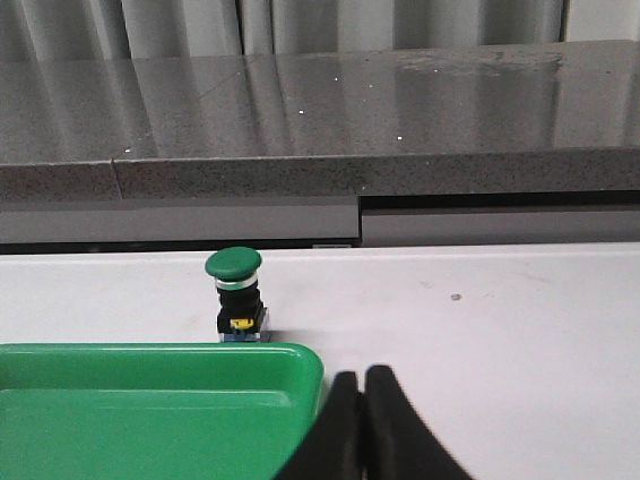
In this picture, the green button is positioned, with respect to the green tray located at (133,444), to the right.
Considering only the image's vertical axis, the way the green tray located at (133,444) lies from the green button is down.
